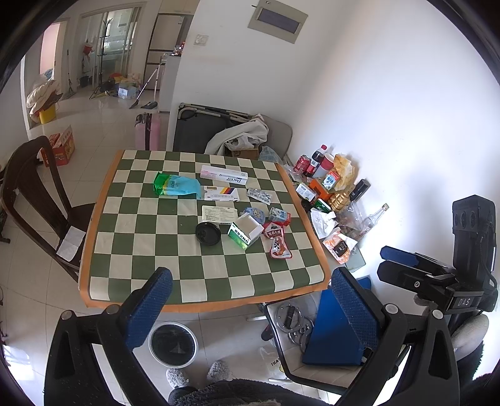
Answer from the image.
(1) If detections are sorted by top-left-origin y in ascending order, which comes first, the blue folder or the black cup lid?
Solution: the black cup lid
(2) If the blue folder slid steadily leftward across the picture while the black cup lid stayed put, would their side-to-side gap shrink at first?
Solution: yes
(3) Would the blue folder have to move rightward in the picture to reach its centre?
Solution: no
